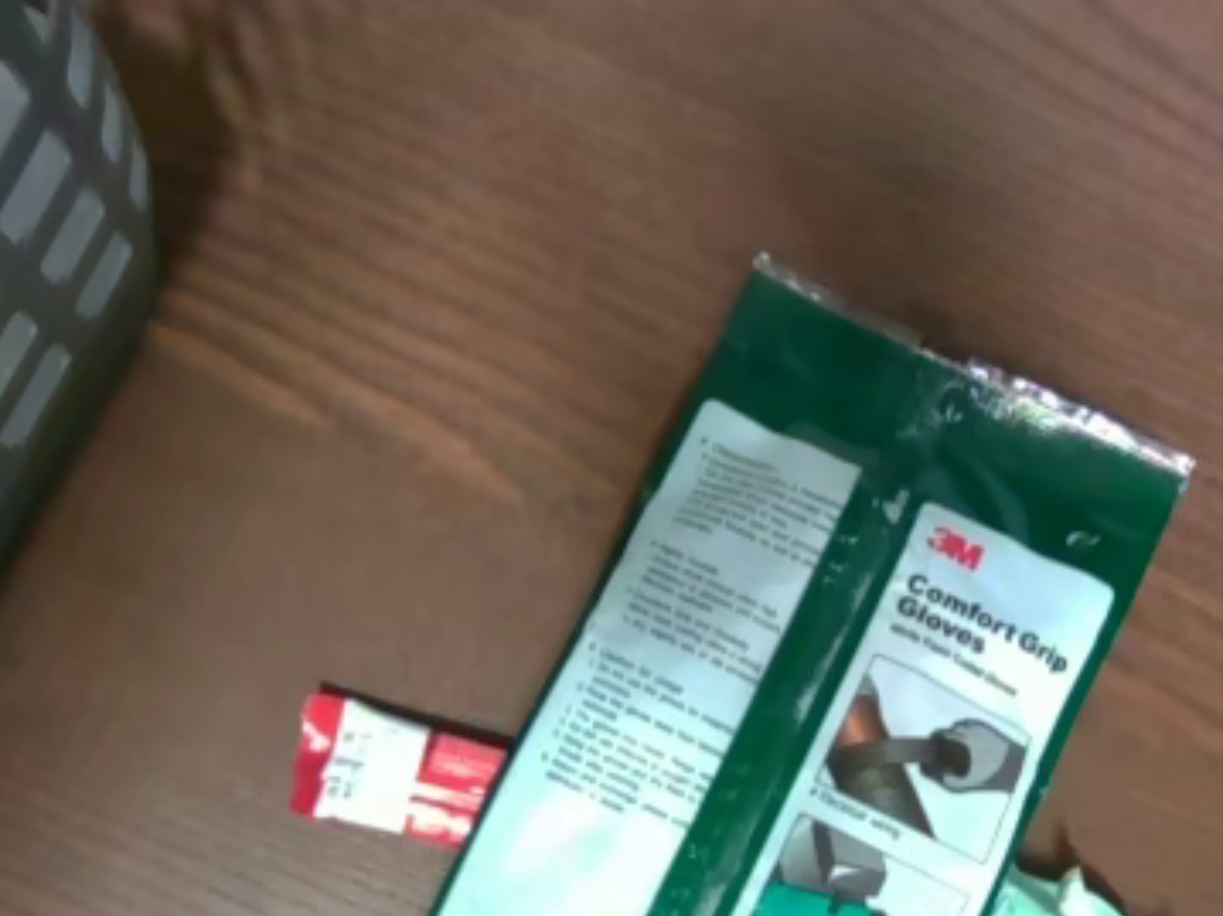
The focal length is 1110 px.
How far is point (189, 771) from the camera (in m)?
0.302
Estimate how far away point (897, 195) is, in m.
0.348
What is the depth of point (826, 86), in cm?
35.0
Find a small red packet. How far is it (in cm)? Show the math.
Position in the image: (400, 771)
Endpoints: (299, 746), (481, 802)
Size in pixels = √((481 − 299)² + (802 − 746)²) = 190 px
Real size ≈ 5.2 cm
Distance from the camera = focal length × real size / size in pixels = 1110 × 5.2 / 190 = 30.4 cm
